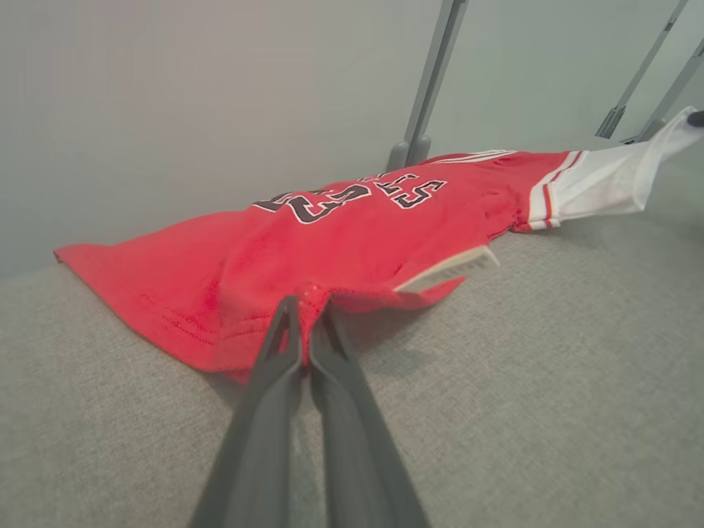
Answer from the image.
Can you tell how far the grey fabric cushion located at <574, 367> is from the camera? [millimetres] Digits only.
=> 208
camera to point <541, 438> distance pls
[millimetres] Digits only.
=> 172
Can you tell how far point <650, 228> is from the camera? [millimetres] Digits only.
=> 369
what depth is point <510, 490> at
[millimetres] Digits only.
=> 152
